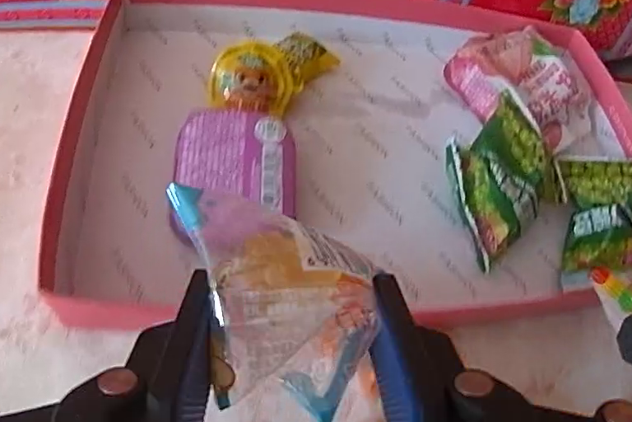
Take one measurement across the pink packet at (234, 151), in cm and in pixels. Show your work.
Actual size ~ 4.8 cm
Edges: (179, 135), (294, 170)
Size in the image = sqrt((294 - 179)**2 + (170 - 135)**2) = 120 px
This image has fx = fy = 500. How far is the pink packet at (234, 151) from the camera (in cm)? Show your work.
Depth = focal length * actual size / size in the image = 500 * 4.8 / 120 = 20.0 cm
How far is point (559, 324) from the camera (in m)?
0.191
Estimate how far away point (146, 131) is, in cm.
22.1
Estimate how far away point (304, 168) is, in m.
0.221
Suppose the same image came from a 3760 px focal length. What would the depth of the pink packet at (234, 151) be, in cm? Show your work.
Depth = focal length * actual size / size in the image = 3760 * 4.8 / 120 = 150.4 cm
